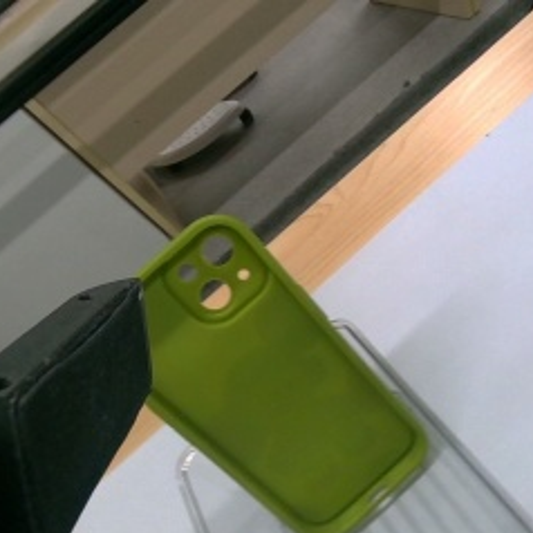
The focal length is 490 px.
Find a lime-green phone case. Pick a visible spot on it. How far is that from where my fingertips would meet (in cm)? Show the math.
Where the fingertips would meet: pixel (358, 300), depth ~ 11.4 cm
Lime-green phone case: pixel (267, 393), depth ~ 21.2 cm
Forward = object depth - fingertip depth = 21.2 - 11.4 = 9.8 cm
Right of the fingertips ~ -3.1 cm
Down from the fingertips ~ 4.7 cm
Straight-line distance = sqrt(forward**2 + right**2 + down**2) = sqrt(9.8**2 + (-3.1)**2 + 4.7**2) = 11.3 cm
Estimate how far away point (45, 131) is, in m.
1.126
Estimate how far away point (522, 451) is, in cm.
22.0
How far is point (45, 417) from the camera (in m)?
0.061
